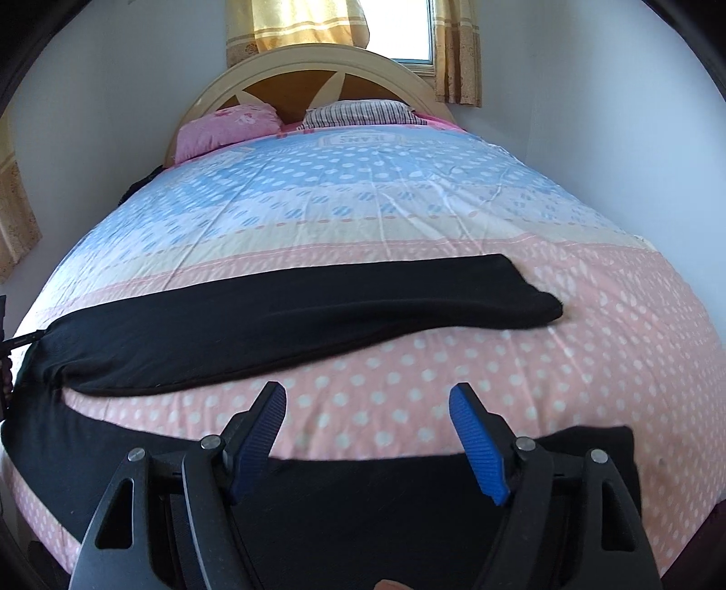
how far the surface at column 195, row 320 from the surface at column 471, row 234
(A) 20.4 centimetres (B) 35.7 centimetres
B

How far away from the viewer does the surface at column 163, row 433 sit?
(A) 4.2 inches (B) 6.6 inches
B

